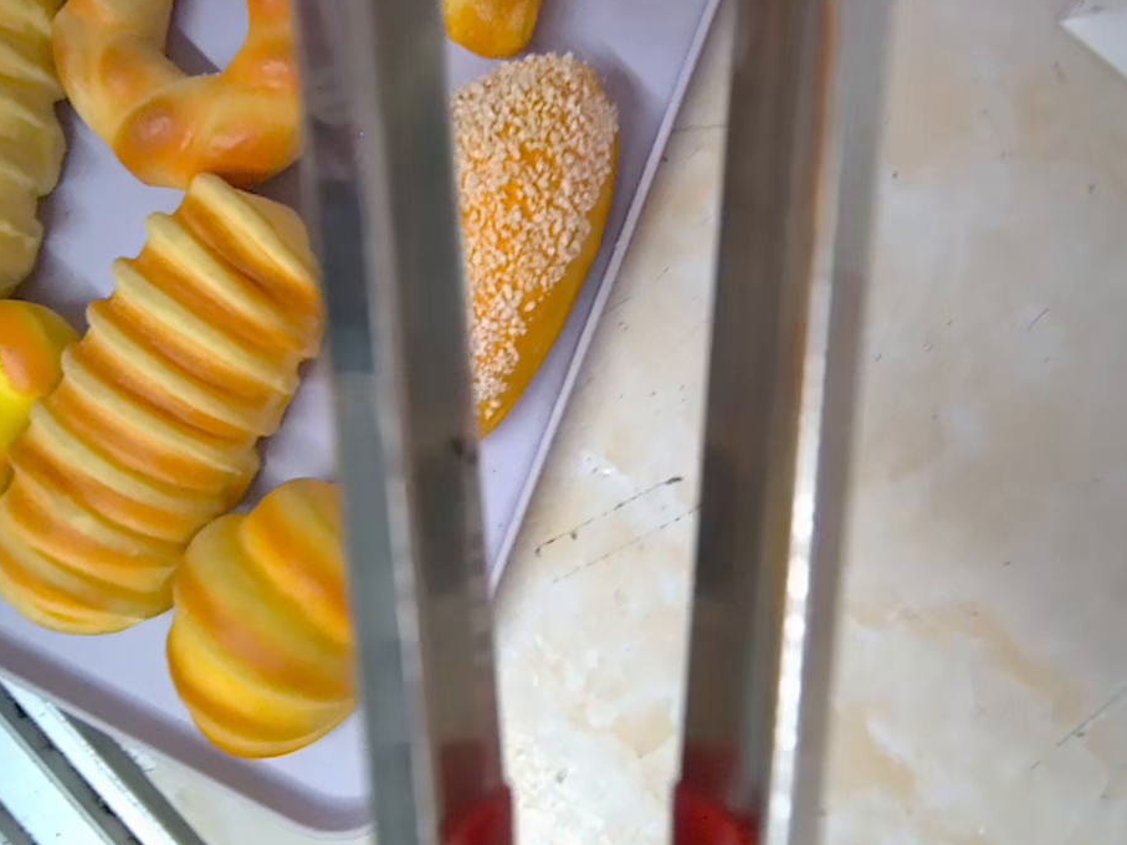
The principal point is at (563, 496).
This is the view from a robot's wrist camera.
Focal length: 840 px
Input: What is the position of the yellow bun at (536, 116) in centimetres, measured from the camera along the axes x right, y down, z forward?
Output: -1.4, -9.7, 22.8
Input: Where in 3D space is the bread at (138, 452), relative to the camera? Use the camera axes x right, y down, z forward and give the answer in centimetres.
Output: -13.6, -1.2, 25.1
